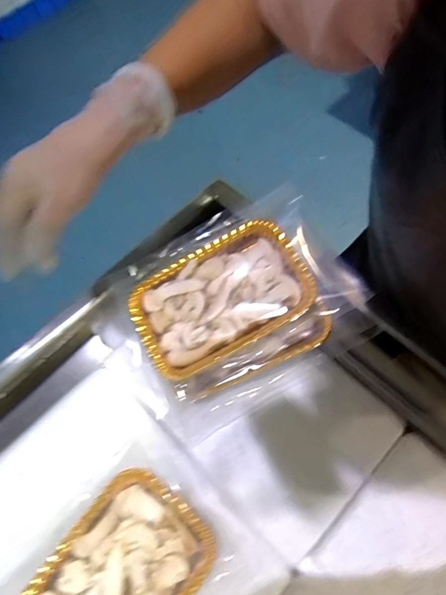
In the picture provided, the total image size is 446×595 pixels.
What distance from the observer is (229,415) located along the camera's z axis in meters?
0.42

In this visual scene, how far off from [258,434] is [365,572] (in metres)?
0.16

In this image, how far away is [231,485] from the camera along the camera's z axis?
396 millimetres

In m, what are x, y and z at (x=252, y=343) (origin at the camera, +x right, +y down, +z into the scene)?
(0.031, 0.048, 0.406)

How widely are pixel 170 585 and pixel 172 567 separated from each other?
15 millimetres

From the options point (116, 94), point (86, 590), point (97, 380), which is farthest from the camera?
point (97, 380)

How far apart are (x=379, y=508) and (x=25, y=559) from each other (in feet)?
1.16

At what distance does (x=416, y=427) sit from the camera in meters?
0.41

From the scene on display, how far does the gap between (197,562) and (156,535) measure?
4.5 centimetres

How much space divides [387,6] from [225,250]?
0.26 meters

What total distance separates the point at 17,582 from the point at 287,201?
47.9cm

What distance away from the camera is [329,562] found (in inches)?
14.42

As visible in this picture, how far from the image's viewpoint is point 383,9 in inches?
9.33

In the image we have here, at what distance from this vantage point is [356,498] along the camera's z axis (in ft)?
1.27

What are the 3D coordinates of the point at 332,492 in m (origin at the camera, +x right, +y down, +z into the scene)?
(0.110, 0.198, 0.391)

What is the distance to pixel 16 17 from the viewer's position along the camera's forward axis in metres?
2.17

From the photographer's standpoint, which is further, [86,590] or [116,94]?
[86,590]

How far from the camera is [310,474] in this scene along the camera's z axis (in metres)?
0.40

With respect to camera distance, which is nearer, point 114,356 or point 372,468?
point 372,468

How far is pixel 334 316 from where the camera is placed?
0.41 metres

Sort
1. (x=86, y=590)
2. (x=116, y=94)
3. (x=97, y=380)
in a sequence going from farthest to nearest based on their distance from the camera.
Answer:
1. (x=97, y=380)
2. (x=86, y=590)
3. (x=116, y=94)

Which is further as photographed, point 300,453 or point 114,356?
point 114,356

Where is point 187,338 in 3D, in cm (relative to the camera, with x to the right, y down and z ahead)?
(-3.9, 4.5, 42.1)
